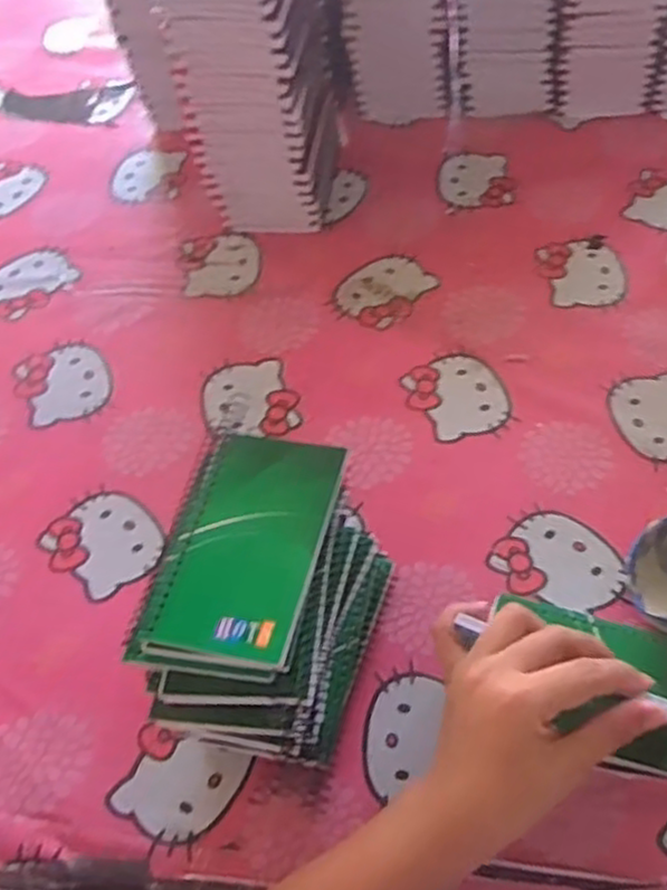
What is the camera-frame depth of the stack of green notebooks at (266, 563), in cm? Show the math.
Edges: (311, 443), (210, 745)
True size parallel to the image plane: about 18.9 cm
Apparent size = sqrt((311 - 210)^2 + (745 - 443)^2) = 318 px
Focal length: about 780 px
Depth = focal length * true size / apparent size = 780 * 18.9 / 318 = 46.4 cm
